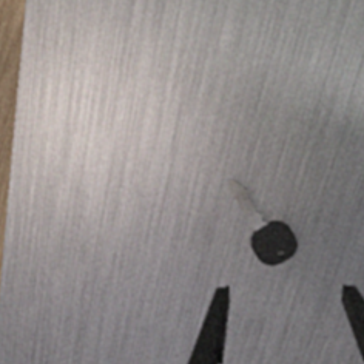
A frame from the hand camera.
Give the depth of the key at (264,232) relative to the camera. (in centimeters) Reply in plain English.
Answer: Roughly 17.9 centimetres from the viewpoint.
Give the depth of the surface at (266,66) relative to the camera. (in centimeters) Reply in plain English.
Answer: Roughly 16.0 centimetres from the viewpoint.
Give the depth of the surface at (182,170) relative to the camera. (in centimeters) Reply in plain English.
Answer: Roughly 18.4 centimetres from the viewpoint.
Give the depth of the surface at (261,166) relative to the camera. (in centimeters) Reply in plain English.
Answer: Roughly 17.3 centimetres from the viewpoint.
Give the depth of the surface at (115,0) relative to the camera. (in centimeters) Reply in plain English.
Answer: Roughly 17.0 centimetres from the viewpoint.
Give the depth of the surface at (131,258) relative to the camera. (in centimeters) Reply in plain English.
Answer: Roughly 20.5 centimetres from the viewpoint.
distance from camera to the surface at (266,272), in centimeters? Reply in plain English.
Answer: I'd say 18.9 centimetres.
